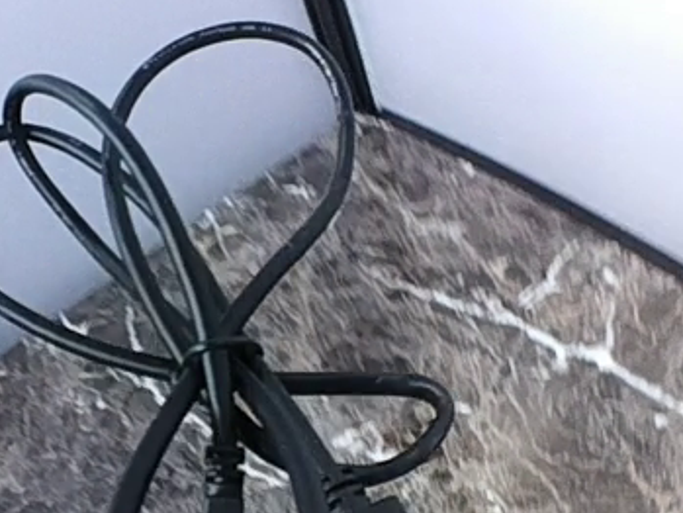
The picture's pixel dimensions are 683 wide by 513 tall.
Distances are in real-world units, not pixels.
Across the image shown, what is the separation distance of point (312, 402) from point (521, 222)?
0.686 ft

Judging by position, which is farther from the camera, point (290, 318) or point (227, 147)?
point (227, 147)

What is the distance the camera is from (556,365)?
1.327 ft

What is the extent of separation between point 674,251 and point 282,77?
0.403 m

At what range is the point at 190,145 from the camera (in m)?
0.626

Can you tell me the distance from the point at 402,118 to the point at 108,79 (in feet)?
0.949

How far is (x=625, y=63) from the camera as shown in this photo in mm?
406

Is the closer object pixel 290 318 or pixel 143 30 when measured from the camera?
pixel 290 318

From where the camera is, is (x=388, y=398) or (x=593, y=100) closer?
(x=388, y=398)

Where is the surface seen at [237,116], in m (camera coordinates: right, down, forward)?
(-0.099, -0.138, 0.645)

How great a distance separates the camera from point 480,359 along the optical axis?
42.1 cm

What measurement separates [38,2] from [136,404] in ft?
1.085

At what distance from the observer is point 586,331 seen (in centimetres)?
41.6

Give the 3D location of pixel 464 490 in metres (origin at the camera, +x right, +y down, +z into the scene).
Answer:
(0.073, 0.129, 0.359)

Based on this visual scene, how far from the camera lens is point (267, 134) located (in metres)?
0.677

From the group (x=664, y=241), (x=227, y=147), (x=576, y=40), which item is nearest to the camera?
(x=576, y=40)

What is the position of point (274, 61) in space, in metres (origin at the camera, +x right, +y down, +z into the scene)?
(-0.062, -0.193, 0.646)

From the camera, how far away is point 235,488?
3.97 inches

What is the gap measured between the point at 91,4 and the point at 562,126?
1.280 ft

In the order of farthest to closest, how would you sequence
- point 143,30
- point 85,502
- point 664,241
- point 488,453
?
point 143,30 > point 664,241 > point 85,502 > point 488,453

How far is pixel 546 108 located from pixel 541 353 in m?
0.193

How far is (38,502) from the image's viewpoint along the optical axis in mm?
410

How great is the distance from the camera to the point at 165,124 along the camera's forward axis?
1.967 ft
